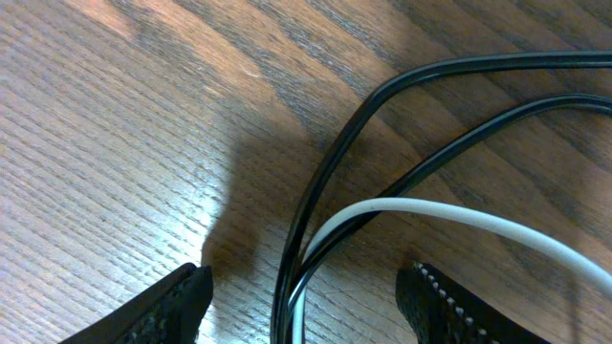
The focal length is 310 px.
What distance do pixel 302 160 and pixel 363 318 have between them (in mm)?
55

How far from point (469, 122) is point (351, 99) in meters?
0.035

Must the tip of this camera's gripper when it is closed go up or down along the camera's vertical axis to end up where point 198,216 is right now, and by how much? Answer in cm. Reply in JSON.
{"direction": "up", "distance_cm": 2.0}

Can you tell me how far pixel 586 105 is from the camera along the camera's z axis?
0.283ft

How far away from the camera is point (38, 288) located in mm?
105

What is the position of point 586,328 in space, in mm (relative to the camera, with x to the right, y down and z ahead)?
(87, 49, 96)

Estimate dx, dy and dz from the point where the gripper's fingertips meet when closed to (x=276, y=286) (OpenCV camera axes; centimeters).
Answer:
(-0.9, 0.2, 0.3)

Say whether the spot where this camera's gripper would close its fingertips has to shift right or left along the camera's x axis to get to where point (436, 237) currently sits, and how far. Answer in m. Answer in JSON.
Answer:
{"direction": "right", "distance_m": 0.040}

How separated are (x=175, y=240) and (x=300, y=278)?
0.042 meters

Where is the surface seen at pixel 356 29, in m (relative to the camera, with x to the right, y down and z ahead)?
(0.013, -0.041, 0.088)

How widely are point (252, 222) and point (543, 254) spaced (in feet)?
0.294

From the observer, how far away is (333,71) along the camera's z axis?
0.090m

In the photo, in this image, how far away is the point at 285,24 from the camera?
89 millimetres

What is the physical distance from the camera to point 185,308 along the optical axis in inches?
3.27

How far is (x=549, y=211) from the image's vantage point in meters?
0.092

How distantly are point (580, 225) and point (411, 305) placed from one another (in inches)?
2.20

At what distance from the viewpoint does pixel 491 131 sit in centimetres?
8.8

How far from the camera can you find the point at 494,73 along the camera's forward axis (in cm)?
8.7

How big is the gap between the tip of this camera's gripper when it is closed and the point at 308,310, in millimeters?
12

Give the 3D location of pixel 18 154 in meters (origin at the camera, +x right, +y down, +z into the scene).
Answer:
(-0.093, -0.006, 0.099)

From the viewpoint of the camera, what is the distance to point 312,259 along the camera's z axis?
97mm

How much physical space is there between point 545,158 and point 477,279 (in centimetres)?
4.1
